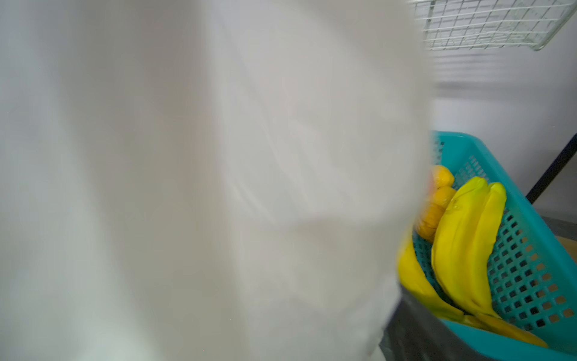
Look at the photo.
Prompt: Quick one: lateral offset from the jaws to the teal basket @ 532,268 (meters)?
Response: Right 0.262 meters

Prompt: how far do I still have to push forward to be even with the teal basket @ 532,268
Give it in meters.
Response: 0.087 meters

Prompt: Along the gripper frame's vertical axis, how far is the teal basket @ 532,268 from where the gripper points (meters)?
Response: Down 0.096 meters

